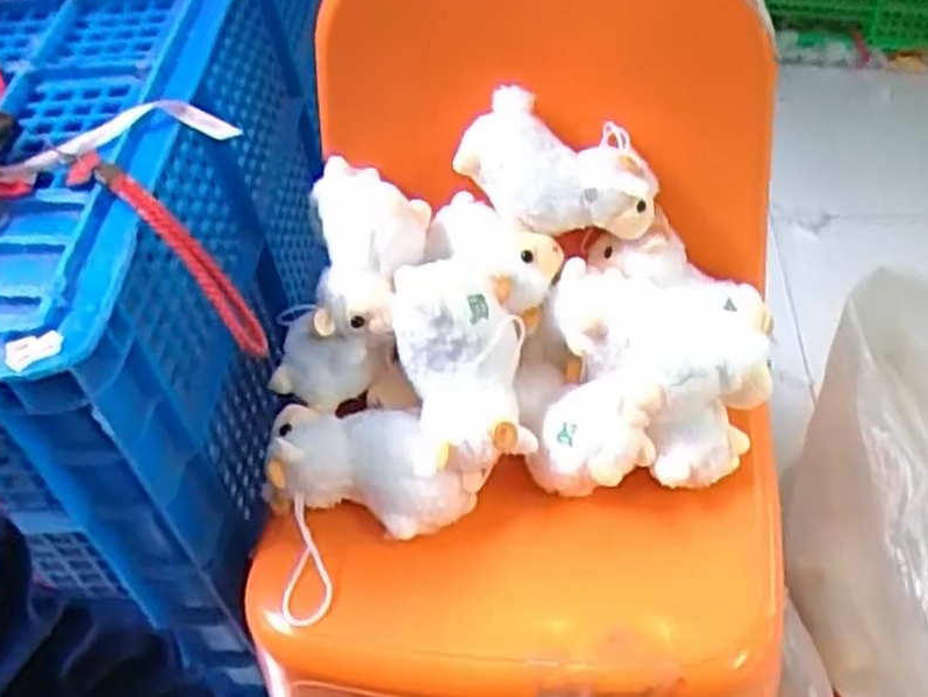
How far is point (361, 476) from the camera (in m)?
0.543
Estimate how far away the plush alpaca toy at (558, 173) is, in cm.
58.7
